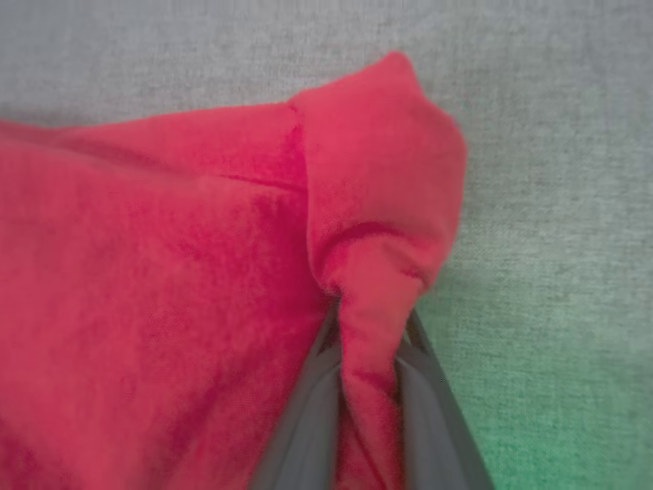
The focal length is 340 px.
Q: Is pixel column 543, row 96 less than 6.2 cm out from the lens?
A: nope
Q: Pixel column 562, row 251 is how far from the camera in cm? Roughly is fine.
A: approximately 9 cm
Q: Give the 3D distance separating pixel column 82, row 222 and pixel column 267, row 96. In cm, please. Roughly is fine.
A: approximately 7 cm
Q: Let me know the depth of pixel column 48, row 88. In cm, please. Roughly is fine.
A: approximately 14 cm
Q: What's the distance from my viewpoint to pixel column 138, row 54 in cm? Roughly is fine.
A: approximately 13 cm
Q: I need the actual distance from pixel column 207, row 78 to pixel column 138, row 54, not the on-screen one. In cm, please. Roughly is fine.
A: approximately 3 cm
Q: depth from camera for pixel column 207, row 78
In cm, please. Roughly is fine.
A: approximately 12 cm
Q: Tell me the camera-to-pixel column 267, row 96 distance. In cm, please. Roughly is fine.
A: approximately 11 cm
